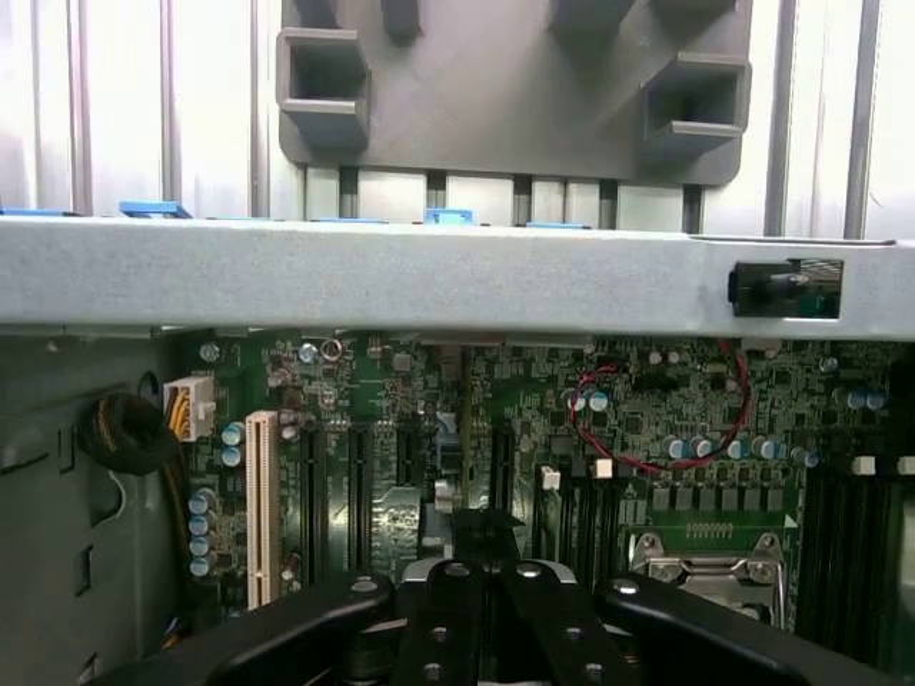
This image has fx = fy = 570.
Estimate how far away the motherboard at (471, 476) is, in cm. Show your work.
Actual size ≈ 27.4 cm
Edge pixels: (189, 470), (803, 484)
Apparent size = √((803 − 189)² + (484 − 470)²) = 614 px
Distance = focal length × actual size ÷ apparent size = 570 × 27.4 ÷ 614 = 25.4 cm
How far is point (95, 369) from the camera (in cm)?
18.7
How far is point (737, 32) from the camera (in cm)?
25.1
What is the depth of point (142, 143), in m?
0.25
